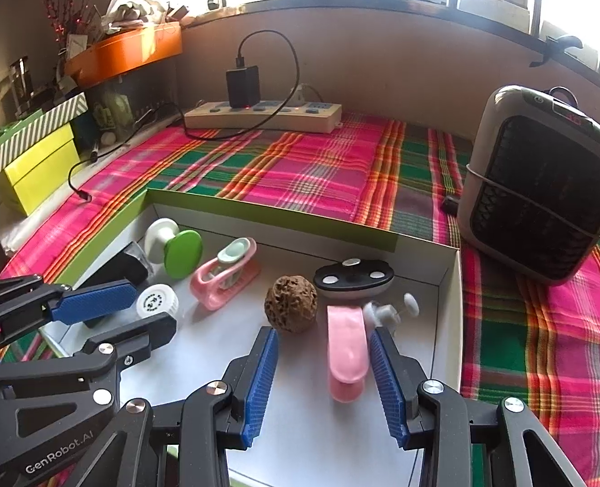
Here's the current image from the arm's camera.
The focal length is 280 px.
> Kindly provide the distance between the spot at (157,375) and the spot at (150,304). Report lengths in cm.
4.1 cm
> I need to know which of the spot at (157,375) and the spot at (348,218) is farther from the camera.
The spot at (348,218)
> I need the actual distance from the spot at (182,264) to the spot at (386,213), not the on-screen one. Report lengths in cm.
16.5 cm
